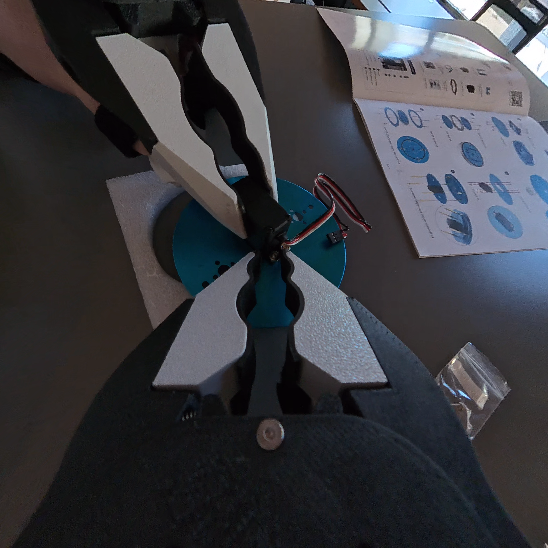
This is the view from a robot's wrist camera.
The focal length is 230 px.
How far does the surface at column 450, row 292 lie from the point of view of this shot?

0.192 m

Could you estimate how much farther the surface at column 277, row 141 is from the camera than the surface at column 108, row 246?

0.068 m

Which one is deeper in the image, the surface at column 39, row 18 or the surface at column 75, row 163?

The surface at column 75, row 163

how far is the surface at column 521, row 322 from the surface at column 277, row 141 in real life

0.267 m

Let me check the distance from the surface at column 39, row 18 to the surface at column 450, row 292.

0.279 m

